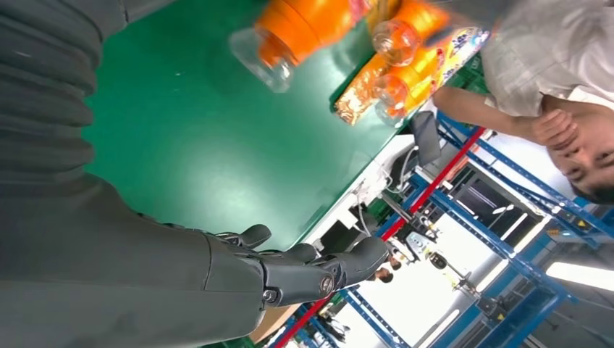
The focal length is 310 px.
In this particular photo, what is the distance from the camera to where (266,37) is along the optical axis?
0.248 metres

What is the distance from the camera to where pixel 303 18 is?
24.0 cm

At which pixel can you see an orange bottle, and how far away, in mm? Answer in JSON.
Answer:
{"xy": [289, 32], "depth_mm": 244}

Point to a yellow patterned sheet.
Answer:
(361, 90)

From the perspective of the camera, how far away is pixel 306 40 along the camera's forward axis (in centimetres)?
25.3

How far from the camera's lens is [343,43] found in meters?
0.399

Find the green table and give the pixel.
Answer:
(196,138)

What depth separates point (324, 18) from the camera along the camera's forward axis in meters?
0.246

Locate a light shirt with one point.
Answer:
[536, 61]

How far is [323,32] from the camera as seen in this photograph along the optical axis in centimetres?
25.5

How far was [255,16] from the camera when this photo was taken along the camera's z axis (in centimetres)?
26.9
